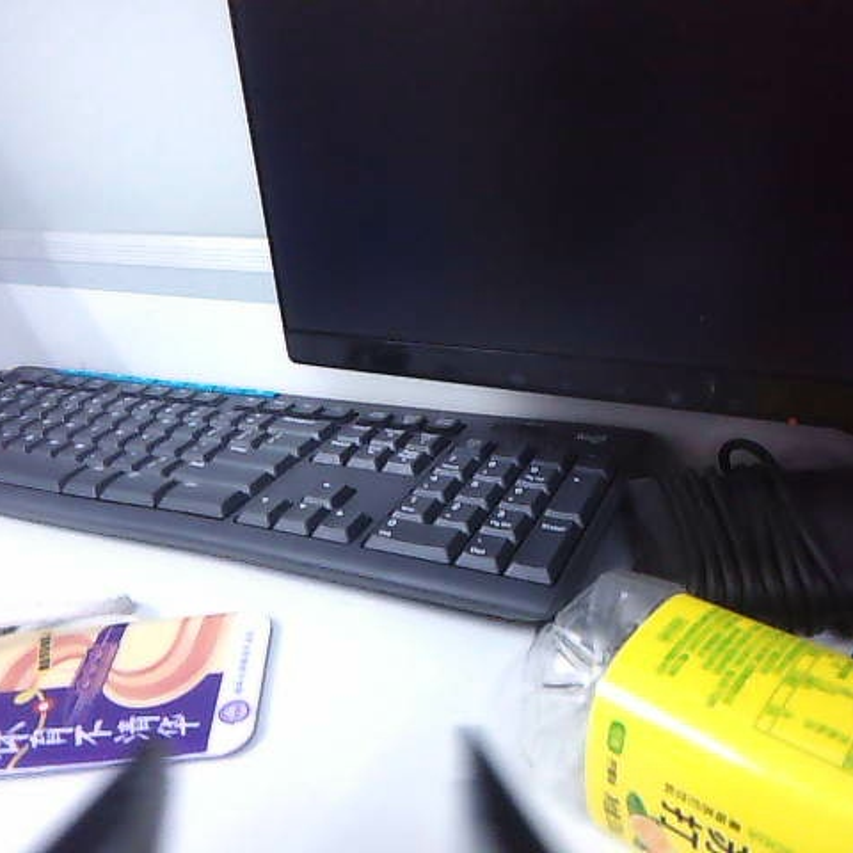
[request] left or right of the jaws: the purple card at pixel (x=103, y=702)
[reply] Left
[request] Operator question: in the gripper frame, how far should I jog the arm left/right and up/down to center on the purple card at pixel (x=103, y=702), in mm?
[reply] Left 98 millimeters, then down 154 millimeters
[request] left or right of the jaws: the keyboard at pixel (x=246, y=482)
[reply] Left
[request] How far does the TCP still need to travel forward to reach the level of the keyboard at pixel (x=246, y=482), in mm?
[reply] About 248 millimeters
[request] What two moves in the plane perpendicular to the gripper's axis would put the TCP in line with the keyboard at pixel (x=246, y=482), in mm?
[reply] Left 68 millimeters, then down 142 millimeters
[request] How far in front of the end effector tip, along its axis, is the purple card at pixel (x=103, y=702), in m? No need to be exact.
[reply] About 0.13 meters
